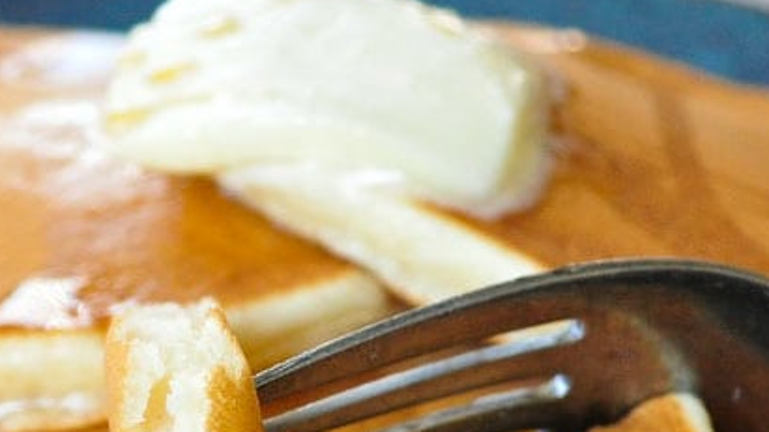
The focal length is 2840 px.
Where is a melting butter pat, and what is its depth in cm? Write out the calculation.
Position in the image: (333, 92)
Edges: (120, 62), (547, 122)
Size in pixels = √((547 - 120)² + (122 - 62)²) = 431 px
True size ≈ 4.7 cm
Depth = focal length · true size / size in pixels = 2840 · 4.7 / 431 = 31.0 cm
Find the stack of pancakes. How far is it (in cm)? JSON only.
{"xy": [38, 240], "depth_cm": 30.7}
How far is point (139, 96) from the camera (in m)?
0.315
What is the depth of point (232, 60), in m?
0.312
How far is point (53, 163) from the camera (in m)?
0.319
